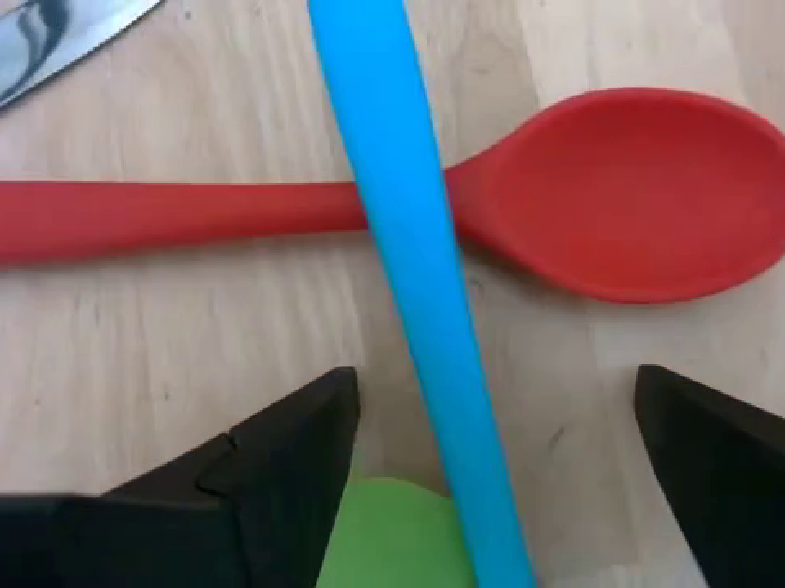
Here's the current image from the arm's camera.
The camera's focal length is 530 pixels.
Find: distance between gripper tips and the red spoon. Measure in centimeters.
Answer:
4.9 centimeters
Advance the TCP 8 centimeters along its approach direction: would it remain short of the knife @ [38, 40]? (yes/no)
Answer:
No
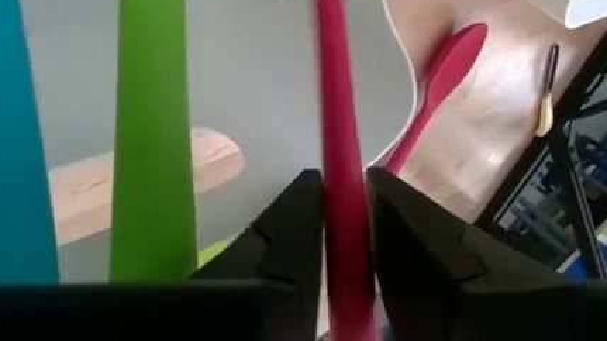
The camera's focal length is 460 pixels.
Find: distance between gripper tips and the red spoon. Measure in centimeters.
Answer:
20.0 centimeters
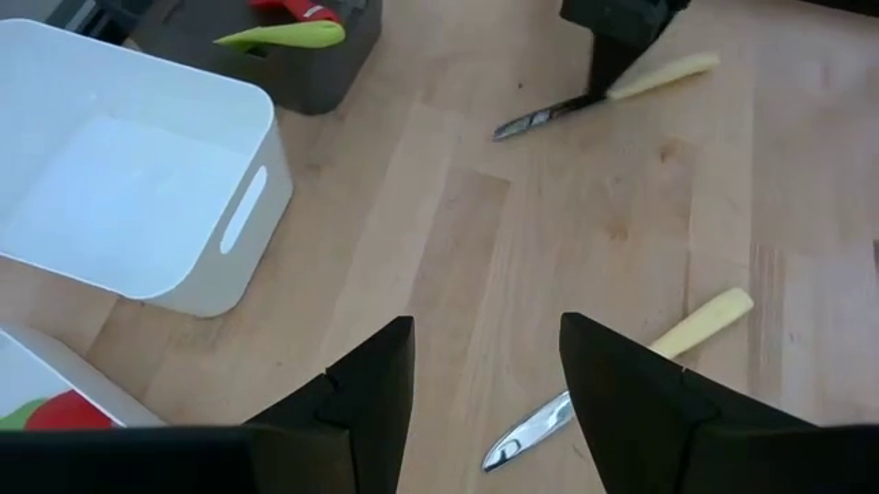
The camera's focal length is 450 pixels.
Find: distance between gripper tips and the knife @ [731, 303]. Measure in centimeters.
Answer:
26.7 centimeters
